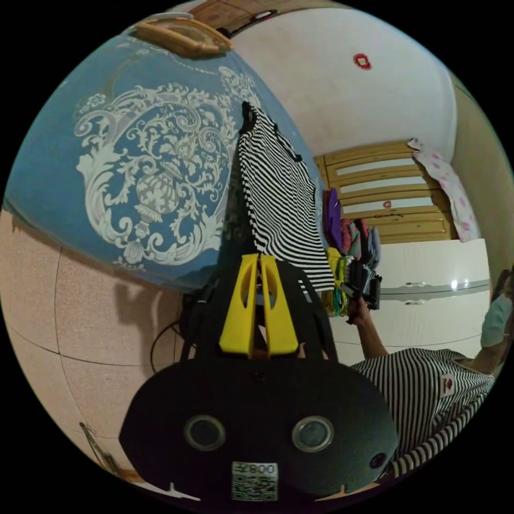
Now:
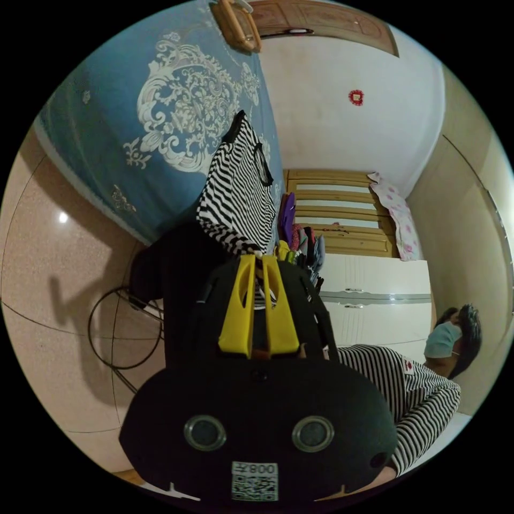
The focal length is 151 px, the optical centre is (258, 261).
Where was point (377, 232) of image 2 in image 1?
[432, 210]
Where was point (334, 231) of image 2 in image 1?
[387, 216]
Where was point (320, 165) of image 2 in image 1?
[355, 143]
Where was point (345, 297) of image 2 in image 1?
[406, 293]
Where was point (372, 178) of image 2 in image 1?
[412, 145]
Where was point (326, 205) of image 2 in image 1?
[373, 187]
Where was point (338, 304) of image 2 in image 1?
[398, 302]
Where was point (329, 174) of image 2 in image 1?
[367, 151]
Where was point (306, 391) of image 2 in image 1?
on the gripper
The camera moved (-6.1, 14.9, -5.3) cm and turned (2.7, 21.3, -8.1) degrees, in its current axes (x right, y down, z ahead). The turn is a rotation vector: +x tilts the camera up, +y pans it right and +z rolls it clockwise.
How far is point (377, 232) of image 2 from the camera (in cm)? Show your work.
Same point in image 1: (432, 210)
Lens distortion: too large to triangulate
Estimated depth ~ 186.2 cm
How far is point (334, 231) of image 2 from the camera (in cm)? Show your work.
Same point in image 1: (387, 216)
Lens distortion: too large to triangulate
Estimated depth ~ 204.4 cm
